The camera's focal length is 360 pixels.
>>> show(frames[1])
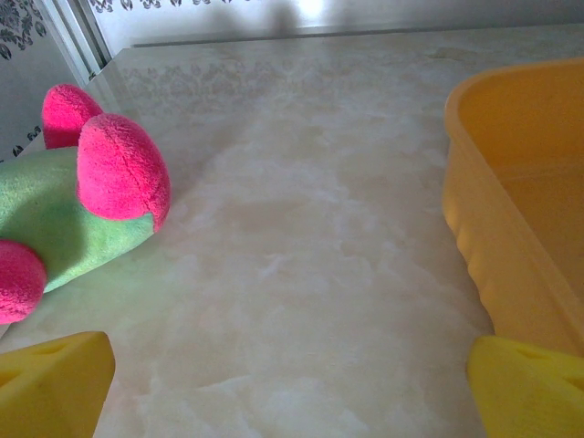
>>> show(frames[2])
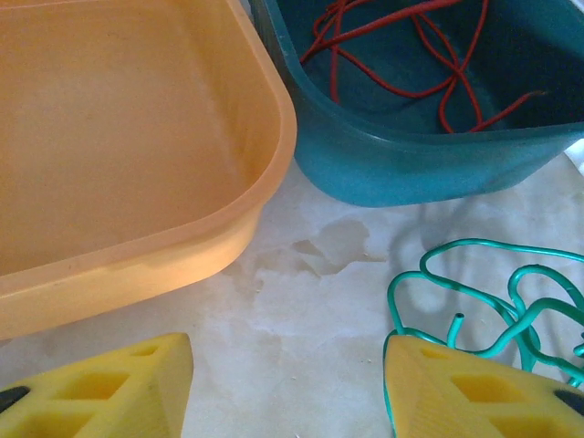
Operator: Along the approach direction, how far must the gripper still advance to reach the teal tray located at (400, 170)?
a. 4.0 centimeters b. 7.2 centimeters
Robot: b. 7.2 centimeters
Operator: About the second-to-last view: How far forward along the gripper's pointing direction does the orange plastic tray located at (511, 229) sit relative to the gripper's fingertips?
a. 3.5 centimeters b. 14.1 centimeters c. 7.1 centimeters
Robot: a. 3.5 centimeters
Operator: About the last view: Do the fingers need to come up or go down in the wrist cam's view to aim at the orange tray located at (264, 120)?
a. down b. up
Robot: b. up
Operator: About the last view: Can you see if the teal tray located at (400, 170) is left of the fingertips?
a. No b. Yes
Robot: a. No
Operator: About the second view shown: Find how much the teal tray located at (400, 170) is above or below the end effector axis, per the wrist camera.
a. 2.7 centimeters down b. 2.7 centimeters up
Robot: b. 2.7 centimeters up
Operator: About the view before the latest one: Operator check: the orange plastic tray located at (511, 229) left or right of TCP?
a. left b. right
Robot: b. right
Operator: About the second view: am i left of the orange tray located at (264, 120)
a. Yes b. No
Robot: b. No
